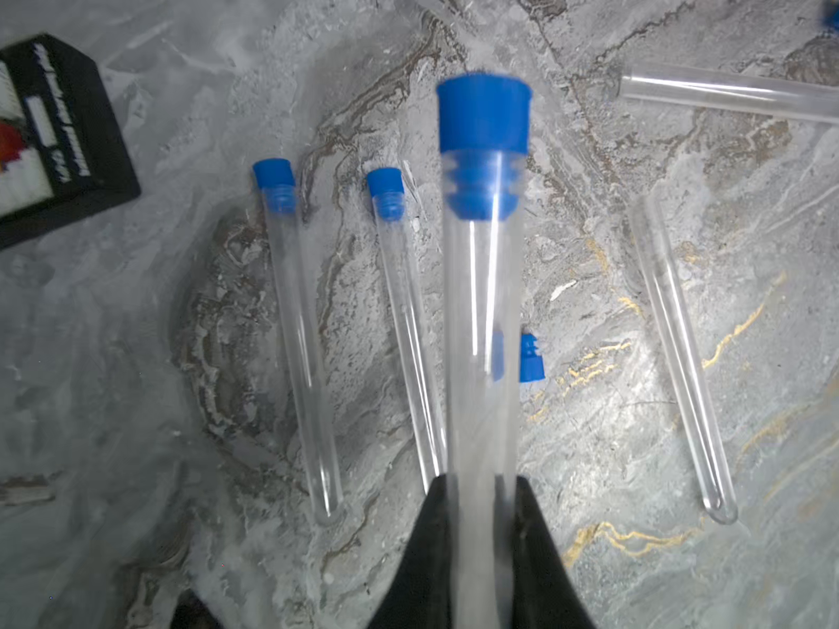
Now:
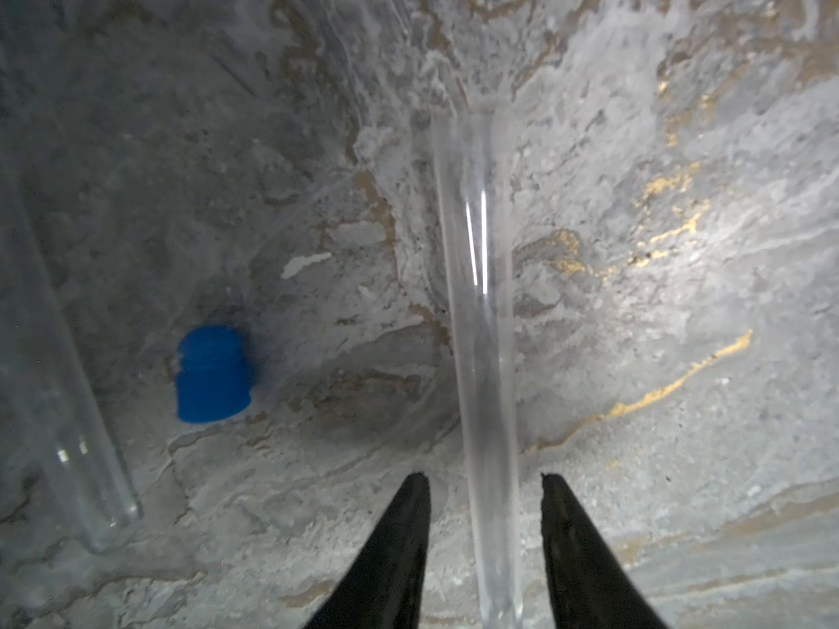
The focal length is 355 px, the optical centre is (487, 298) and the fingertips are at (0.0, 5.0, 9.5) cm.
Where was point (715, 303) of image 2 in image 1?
[762, 259]
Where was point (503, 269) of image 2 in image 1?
[665, 265]
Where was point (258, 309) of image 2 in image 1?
[538, 322]
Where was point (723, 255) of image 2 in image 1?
[757, 236]
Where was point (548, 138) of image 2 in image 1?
[667, 205]
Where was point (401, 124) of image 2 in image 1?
[603, 213]
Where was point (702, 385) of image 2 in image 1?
[774, 302]
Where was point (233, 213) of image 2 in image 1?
[525, 272]
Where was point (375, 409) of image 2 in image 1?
[608, 367]
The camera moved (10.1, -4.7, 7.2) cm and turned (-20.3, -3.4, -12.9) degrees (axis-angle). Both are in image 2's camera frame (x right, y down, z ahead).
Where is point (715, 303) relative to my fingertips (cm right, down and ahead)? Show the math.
Match in image 1: (762, 259)
Lens distortion: small
With the camera's turn undone = (762, 259) rotated by (20.3, 3.4, 12.9) degrees = (838, 193)
Disparity in x = 838 - 715 = 123 px
Pixels from centre = 838 - 487 = 351 px
Depth = (focal length * move right - pixels from centre * move ahead) / disparity = (355 * 10.1 - 351 * 7.2) / 123 = (3585.5 - 2527.2) / 123 = 1058.3 / 123 = 8.6 cm
Right of the camera = (x - centre x) * depth / focal length = (715 - 487) * 8.6 / 355 = 5.5 cm
Down from the camera = (y - centre y) * depth / focal length = (303 - 298) * 8.6 / 355 = 0.1 cm
Offset = (right, down, depth) - fingertips = (5.5, 0.1, 8.6) - (0.0, 5.0, 9.5) = (5.5, -4.9, -0.9) cm
Between the fingers? no
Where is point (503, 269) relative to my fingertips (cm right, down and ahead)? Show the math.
Match in image 1: (665, 265)
Lens distortion: small
With the camera's turn undone = (665, 265) rotated by (20.3, 3.4, 12.9) degrees = (727, 176)
Disparity in x = 727 - 503 = 224 px
Pixels from centre = 727 - 487 = 240 px
Depth = (focal length * move right - pixels from centre * move ahead) / disparity = (355 * 10.1 - 240 * 7.2) / 224 = (3585.5 - 1728) / 224 = 1857.5 / 224 = 8.3 cm
Right of the camera = (x - centre x) * depth / focal length = (503 - 487) * 8.3 / 355 = 0.4 cm
Down from the camera = (y - centre y) * depth / focal length = (269 - 298) * 8.3 / 355 = -0.7 cm
Offset = (right, down, depth) - fingertips = (0.4, -0.7, 8.3) - (0.0, 5.0, 9.5) = (0.4, -5.7, -1.2) cm
Between the fingers? no
